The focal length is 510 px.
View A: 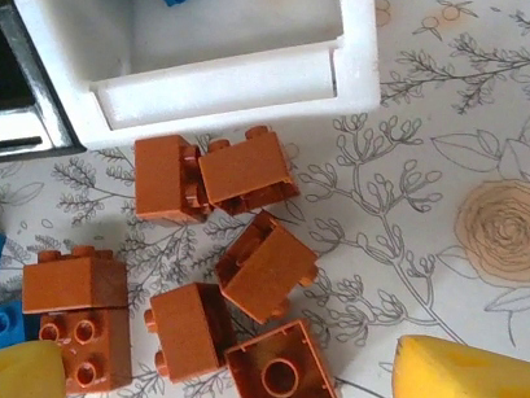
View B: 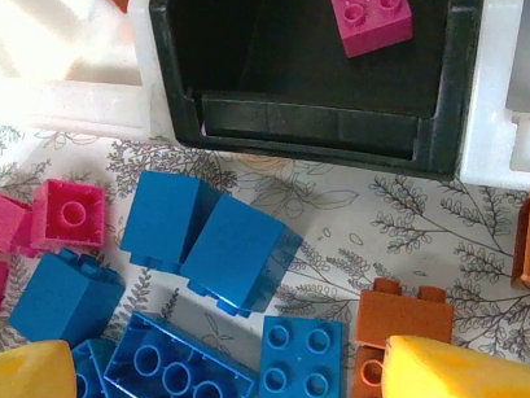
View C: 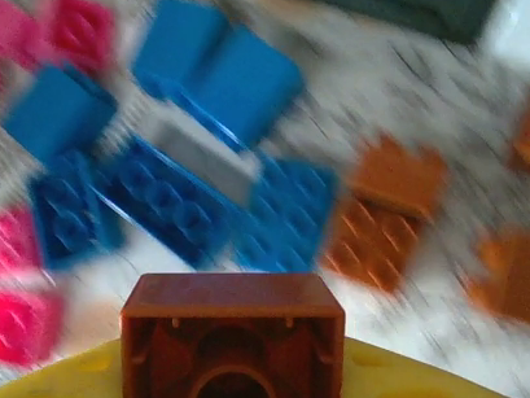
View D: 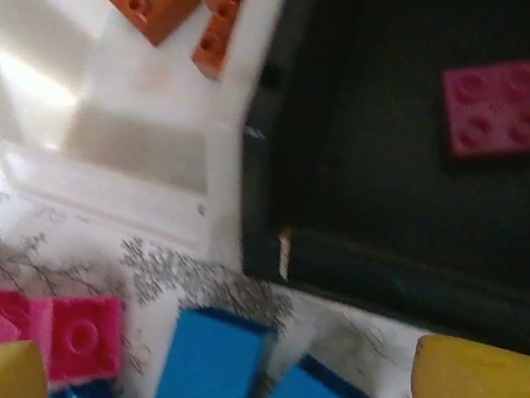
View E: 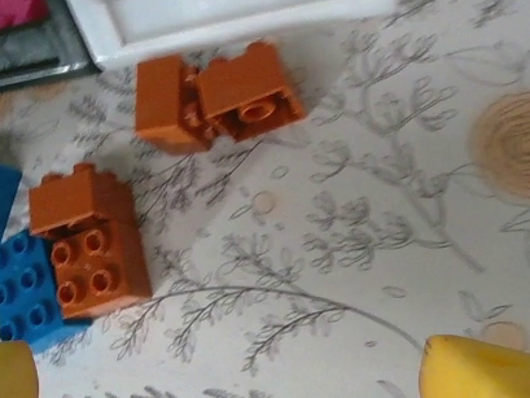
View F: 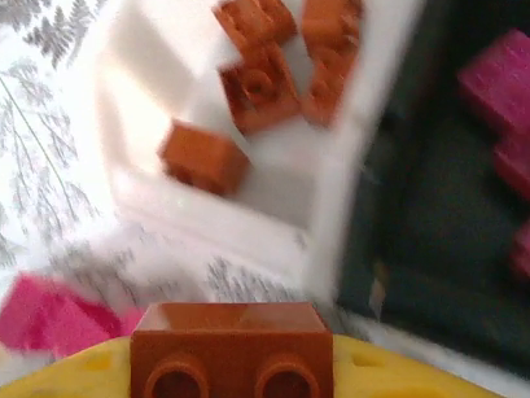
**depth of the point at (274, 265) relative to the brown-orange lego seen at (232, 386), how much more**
12.2 centimetres

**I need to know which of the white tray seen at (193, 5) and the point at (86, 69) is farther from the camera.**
the white tray seen at (193, 5)

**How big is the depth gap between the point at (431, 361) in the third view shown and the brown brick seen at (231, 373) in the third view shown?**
12.6 centimetres

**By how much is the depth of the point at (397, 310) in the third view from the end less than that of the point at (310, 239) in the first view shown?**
4.3 centimetres

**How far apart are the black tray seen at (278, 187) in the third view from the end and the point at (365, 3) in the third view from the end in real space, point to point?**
10.6 centimetres

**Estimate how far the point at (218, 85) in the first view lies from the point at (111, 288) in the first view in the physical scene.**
9.4 centimetres

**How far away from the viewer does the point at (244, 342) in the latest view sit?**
7.6 centimetres

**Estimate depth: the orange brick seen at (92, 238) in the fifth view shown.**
19.7 centimetres

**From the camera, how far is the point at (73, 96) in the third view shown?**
21.9 centimetres

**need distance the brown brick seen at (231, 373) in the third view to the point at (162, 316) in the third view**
1.7 centimetres

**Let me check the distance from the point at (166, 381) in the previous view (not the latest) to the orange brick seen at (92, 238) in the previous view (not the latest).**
6.4 centimetres

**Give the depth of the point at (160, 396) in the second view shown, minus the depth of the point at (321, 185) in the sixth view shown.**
5.3 centimetres

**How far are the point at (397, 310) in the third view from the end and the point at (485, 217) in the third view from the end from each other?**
5.6 centimetres

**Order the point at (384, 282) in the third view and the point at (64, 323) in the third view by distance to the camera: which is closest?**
the point at (384, 282) in the third view

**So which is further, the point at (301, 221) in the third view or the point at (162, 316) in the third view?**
the point at (301, 221) in the third view

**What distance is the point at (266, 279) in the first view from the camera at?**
17.8 centimetres

